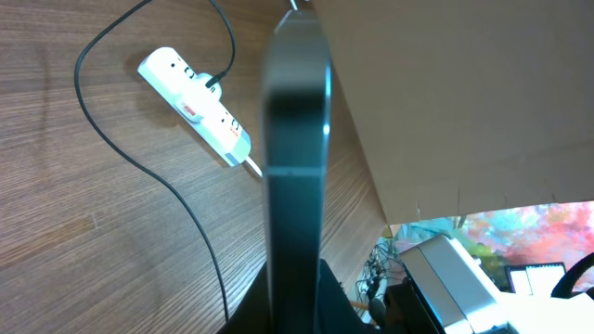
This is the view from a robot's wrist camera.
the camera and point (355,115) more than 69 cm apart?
Yes.

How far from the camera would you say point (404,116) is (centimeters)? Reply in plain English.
From the lens, point (404,116) is about 85 cm away.

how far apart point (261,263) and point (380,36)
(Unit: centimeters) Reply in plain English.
The actual distance between point (261,263) and point (380,36) is close to 66 cm.

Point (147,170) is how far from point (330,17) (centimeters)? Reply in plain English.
Going straight from point (330,17) to point (147,170) covers 70 cm.

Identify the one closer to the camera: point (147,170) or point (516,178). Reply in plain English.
Checking point (147,170) against point (516,178), the one with less depth is point (147,170).

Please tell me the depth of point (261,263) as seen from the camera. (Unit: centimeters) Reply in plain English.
From where the picture was taken, point (261,263) is about 52 cm away.

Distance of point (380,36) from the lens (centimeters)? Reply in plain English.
From the lens, point (380,36) is about 81 cm away.

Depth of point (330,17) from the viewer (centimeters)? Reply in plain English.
Relative to the camera, point (330,17) sits at a depth of 86 cm.

